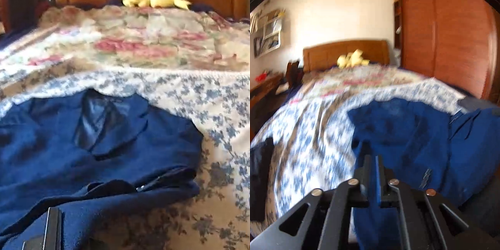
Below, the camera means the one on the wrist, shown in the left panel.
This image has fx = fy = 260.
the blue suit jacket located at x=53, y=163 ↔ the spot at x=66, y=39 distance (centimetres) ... 95.8
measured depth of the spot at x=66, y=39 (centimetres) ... 123.4
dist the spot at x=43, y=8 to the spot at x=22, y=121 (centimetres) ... 146.8
